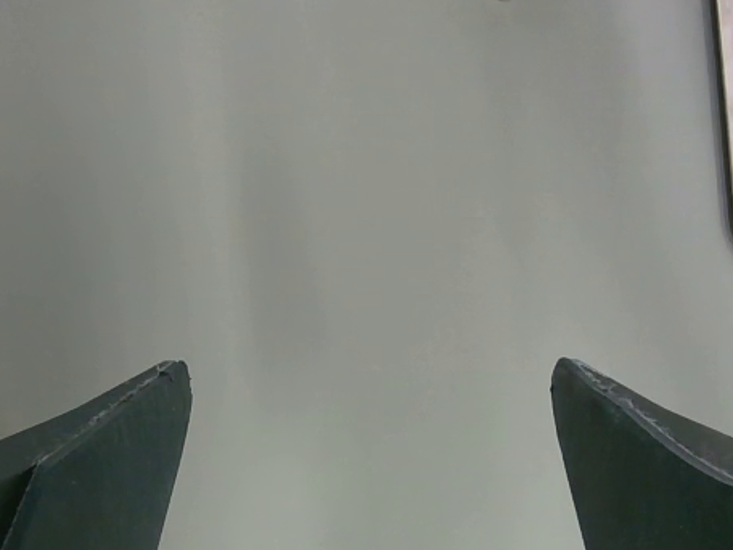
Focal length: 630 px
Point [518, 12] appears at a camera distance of 0.403m.
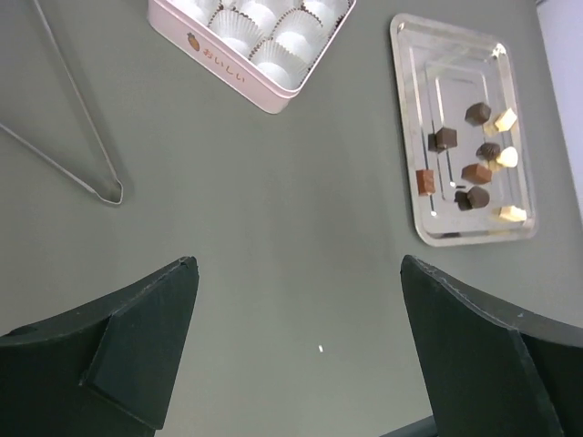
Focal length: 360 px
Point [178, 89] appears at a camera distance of 0.385m.
